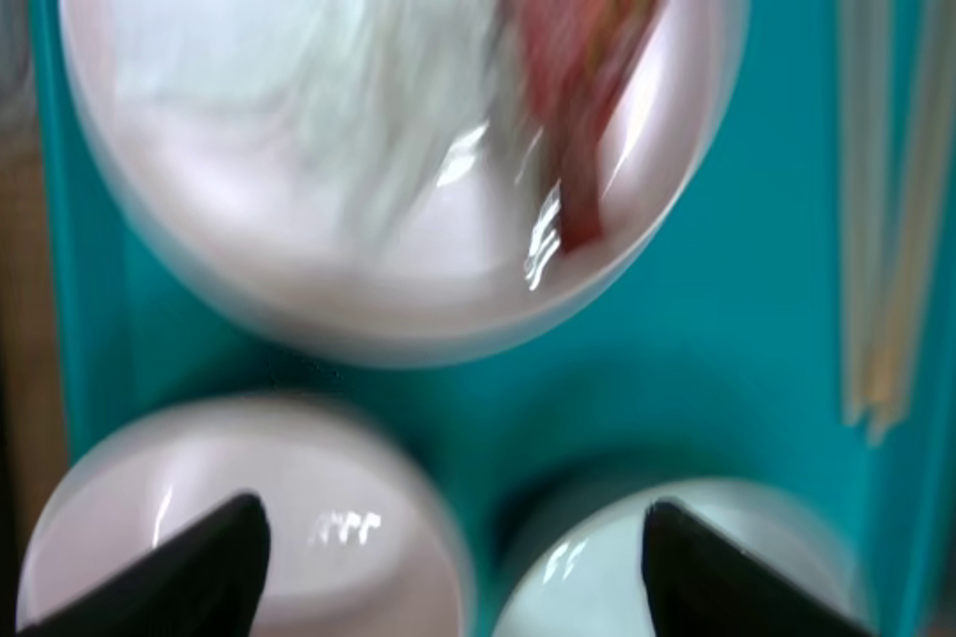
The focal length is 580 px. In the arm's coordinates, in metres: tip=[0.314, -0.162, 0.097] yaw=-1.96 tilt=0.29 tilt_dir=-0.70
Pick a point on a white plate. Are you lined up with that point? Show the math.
White plate: pixel (427, 306)
Spot straight below the gripper: (428, 362)
Error right in the image ≈ -0.001 m
Error up in the image ≈ 0.021 m
Image right, in the arm's axes = (cos(yaw), sin(yaw)) = (cos(-1.96), sin(-1.96)) = (-0.379, -0.925)
Image up, in the arm's axes = (-sin(yaw), cos(yaw)) = (0.925, -0.379)
Move = error right × image right + error up × image up = -0.001 × (-0.379, -0.925) + 0.021 × (0.925, -0.379) = (0.020, -0.007) m
New position = tip + move = (0.314, -0.162) + (0.020, -0.007) = (0.334, -0.169) m
Length of the move = √(0.020² + (-0.007)²) = 0.021 m
Lined up (within 0.02 m)? 0.021 ≥ 0.02, so no
